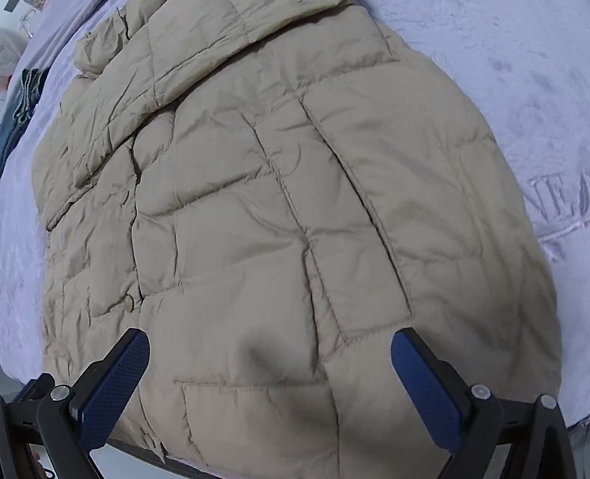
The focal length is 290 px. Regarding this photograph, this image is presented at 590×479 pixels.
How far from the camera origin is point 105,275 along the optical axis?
22.0 centimetres

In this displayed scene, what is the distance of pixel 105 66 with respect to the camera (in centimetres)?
28.2

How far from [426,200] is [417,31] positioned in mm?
147

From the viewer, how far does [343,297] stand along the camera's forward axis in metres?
0.136

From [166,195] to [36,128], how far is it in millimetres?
573

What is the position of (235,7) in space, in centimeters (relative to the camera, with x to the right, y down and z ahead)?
(-4.3, -19.1, 17.6)

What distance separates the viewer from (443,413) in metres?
0.065

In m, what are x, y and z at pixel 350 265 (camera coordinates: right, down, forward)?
(0.027, 0.013, 0.139)

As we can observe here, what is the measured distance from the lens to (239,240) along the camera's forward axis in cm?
16.6

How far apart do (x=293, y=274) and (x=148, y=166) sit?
0.174m

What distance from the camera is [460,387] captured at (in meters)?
0.067

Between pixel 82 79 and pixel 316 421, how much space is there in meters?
0.509

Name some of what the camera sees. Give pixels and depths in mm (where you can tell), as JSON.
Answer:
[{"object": "large beige quilted puffer coat", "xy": [277, 210], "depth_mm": 160}, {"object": "embroidered bedspread", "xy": [571, 207]}]

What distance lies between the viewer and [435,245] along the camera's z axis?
0.410 ft

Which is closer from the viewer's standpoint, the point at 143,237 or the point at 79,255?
the point at 143,237

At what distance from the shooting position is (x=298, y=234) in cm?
15.2

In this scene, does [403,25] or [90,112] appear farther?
[90,112]

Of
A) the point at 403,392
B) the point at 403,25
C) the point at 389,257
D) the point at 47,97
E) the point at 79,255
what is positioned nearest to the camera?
the point at 403,392
